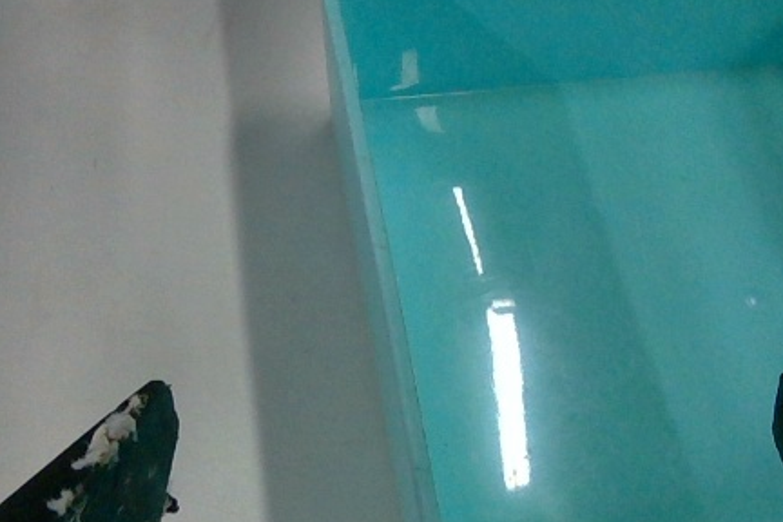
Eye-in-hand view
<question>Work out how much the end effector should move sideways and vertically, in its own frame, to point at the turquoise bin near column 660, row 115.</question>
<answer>Move 96 mm to the right and 44 mm down.</answer>
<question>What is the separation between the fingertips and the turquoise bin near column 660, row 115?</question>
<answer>247 mm, roughly.</answer>
